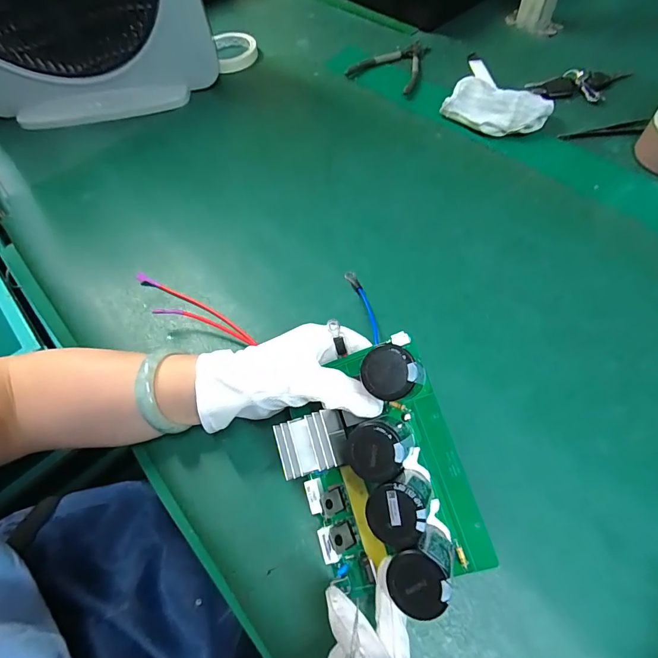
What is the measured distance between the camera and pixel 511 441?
0.320 m

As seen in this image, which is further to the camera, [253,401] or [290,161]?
[290,161]

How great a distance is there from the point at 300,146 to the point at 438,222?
220 mm

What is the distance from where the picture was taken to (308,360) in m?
0.286

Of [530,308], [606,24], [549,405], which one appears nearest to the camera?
[549,405]

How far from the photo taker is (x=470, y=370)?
355 mm

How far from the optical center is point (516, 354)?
359mm

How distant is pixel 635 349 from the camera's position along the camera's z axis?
0.352 metres

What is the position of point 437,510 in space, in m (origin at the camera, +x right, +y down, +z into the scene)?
(0.072, 0.121, 0.260)

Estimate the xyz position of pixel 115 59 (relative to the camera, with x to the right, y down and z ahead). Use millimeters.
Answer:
(-305, -385, 558)

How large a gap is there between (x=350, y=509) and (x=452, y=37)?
75.3 cm

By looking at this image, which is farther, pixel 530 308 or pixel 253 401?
pixel 530 308

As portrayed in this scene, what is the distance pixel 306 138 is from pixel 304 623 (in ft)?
1.728

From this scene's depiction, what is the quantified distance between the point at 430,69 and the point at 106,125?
19.56 inches

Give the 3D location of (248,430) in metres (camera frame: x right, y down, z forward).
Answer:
(-0.069, 0.087, 0.337)

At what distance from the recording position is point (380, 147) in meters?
0.501

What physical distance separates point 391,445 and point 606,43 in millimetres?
774

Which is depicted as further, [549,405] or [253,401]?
[549,405]

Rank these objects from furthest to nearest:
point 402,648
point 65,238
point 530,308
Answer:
point 65,238, point 530,308, point 402,648

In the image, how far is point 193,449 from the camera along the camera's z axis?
13.01 inches

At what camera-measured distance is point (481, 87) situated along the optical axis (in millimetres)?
511

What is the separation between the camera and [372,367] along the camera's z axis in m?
0.237

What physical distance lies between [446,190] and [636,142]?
24.7 cm
